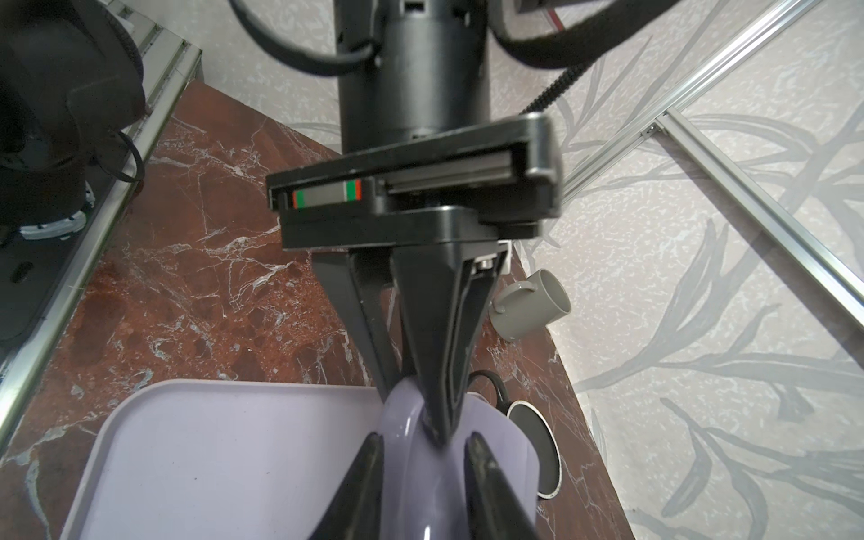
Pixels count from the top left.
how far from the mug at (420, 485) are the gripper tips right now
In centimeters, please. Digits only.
1.9

